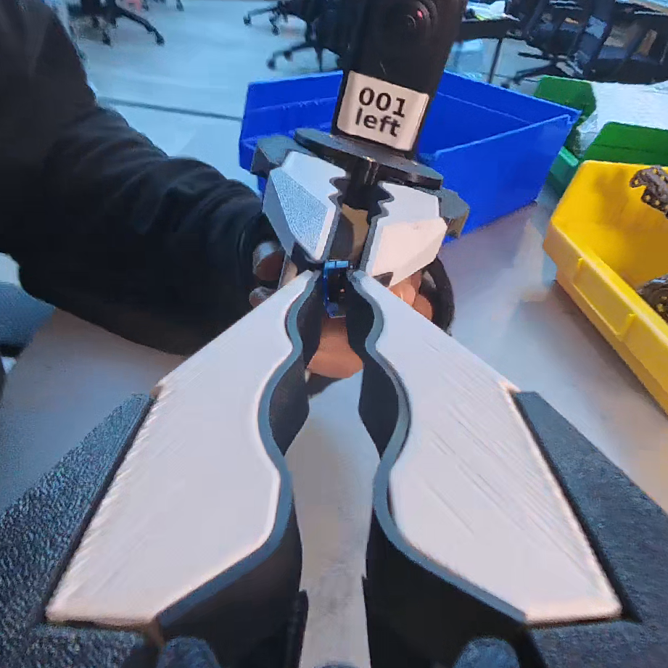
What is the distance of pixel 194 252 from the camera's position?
36.6 centimetres

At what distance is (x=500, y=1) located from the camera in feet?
7.25

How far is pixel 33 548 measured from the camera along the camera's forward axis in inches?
2.77

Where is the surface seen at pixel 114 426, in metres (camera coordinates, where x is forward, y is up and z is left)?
(0.089, -0.014, 0.033)

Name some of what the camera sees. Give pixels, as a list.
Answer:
- blue bin (497, 135)

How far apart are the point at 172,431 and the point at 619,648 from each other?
2.48 inches

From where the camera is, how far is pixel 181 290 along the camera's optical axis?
14.98 inches

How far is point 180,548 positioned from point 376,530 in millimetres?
25

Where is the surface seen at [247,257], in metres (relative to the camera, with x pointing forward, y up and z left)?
(0.347, 0.045, 0.051)

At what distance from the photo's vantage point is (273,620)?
76mm

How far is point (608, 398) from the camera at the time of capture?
15.18 inches

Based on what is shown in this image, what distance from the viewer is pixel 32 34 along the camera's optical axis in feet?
1.11

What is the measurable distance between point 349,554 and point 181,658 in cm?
22.0

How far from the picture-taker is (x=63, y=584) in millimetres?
67
